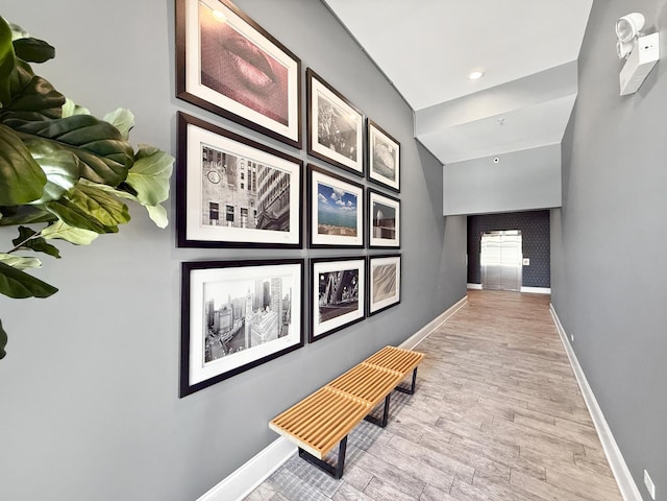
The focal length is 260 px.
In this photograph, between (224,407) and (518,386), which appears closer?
(224,407)

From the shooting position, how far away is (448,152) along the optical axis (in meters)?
4.23

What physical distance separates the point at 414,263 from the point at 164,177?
335 centimetres

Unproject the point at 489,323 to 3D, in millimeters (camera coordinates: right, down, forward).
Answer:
(2843, 1322, 4770)

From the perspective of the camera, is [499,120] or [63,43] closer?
[63,43]

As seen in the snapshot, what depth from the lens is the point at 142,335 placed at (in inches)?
43.4

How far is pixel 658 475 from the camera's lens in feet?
3.76

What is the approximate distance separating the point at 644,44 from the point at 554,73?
80.9 inches

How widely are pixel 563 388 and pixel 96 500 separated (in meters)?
3.53

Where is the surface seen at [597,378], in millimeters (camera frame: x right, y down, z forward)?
(2088, 1009, 2066)

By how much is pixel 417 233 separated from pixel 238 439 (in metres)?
3.13

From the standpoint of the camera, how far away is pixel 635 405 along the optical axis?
1395mm

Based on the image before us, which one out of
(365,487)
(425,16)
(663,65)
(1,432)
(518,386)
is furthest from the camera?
(518,386)

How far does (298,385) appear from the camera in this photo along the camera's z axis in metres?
1.81

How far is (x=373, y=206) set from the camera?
2.69 meters

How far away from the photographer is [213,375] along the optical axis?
1.32m

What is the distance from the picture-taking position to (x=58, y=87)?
904 mm

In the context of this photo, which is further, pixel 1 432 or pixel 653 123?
pixel 653 123

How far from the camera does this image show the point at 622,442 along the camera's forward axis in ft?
5.07

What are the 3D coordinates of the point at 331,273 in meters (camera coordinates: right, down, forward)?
(-0.01, 0.19, 2.12)

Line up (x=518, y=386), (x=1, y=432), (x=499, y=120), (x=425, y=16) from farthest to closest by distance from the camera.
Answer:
1. (x=499, y=120)
2. (x=518, y=386)
3. (x=425, y=16)
4. (x=1, y=432)

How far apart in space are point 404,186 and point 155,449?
329 centimetres

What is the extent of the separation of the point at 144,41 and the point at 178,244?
2.86ft
